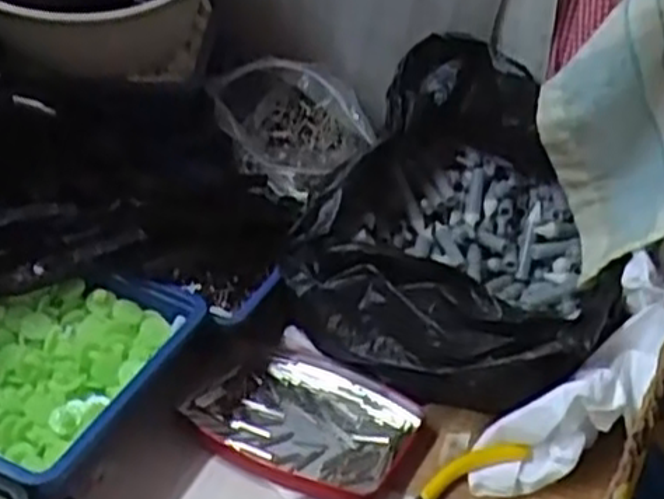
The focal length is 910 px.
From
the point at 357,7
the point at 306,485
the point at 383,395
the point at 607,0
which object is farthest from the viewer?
the point at 357,7

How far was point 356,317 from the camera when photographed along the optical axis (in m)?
0.485

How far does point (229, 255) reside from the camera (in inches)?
21.10

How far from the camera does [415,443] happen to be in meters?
0.487

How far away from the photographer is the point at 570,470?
0.442 meters

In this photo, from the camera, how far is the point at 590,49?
0.473 metres

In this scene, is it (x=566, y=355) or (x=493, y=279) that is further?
(x=493, y=279)

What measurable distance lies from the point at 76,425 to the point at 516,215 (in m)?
0.310

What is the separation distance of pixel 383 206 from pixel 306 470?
0.657ft

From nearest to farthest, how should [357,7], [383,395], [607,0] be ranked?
[383,395] < [607,0] < [357,7]

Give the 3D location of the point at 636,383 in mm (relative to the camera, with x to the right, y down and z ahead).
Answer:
(162, 71, 478)

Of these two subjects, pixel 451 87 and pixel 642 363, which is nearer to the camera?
pixel 642 363

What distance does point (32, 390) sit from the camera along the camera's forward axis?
45.2cm

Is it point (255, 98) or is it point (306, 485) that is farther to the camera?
point (255, 98)

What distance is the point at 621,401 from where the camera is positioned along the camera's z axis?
1.459 feet

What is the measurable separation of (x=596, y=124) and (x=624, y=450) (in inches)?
7.01

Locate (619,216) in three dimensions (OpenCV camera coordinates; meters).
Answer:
(0.164, -0.019, 0.515)

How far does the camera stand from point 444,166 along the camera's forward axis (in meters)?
0.599

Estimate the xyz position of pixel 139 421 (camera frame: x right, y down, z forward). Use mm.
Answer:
(-100, 89, 467)

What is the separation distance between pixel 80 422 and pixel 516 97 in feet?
1.039

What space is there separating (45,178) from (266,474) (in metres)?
0.223

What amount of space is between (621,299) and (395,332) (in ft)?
0.398

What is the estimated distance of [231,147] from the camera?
0.594 m
